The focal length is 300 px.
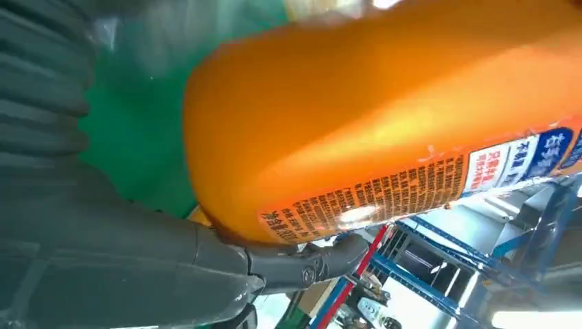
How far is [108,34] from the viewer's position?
0.222 metres

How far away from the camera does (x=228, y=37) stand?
1.034 feet

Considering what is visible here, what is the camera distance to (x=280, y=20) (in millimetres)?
368
